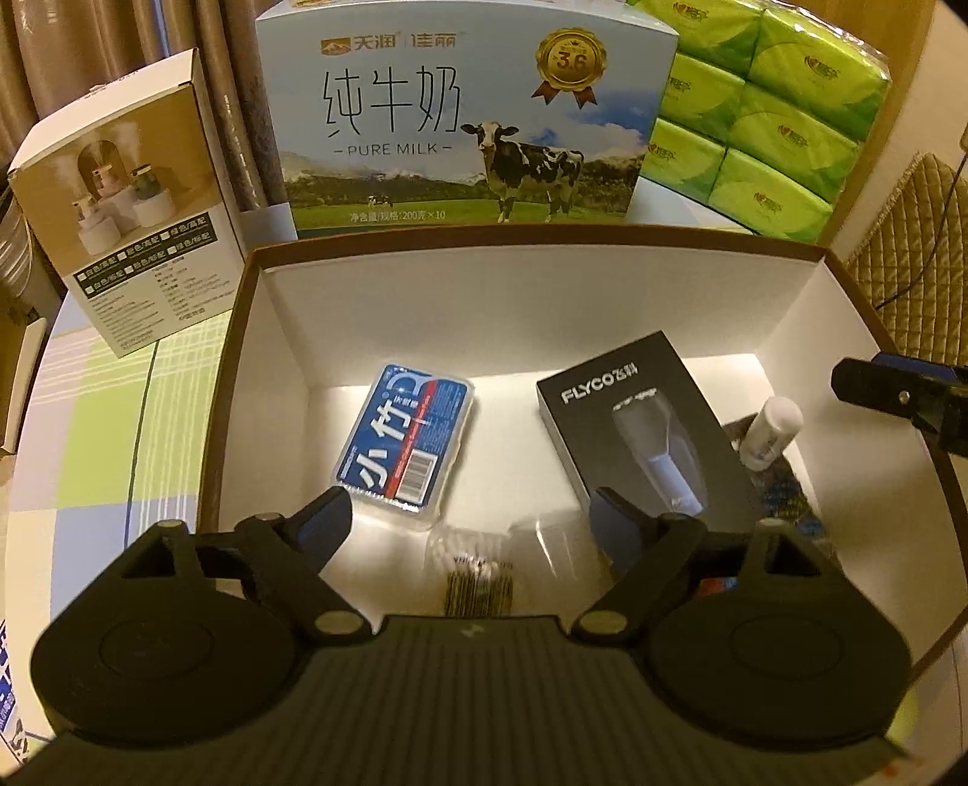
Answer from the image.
Q1. position of the patterned packet wrt camera, x right, y forward, z up, units cm?
A1. (18.0, 20.4, -6.7)

Q2. quick one: x, y, z of the blue card pack from the camera in cm? axes x right, y forward, z up.
A2. (-3.2, 21.1, -2.5)

Q3. Using a camera-centered coordinate system with x right, y forward, z up, where is the small white bottle, in cm?
A3. (15.6, 19.6, -2.5)

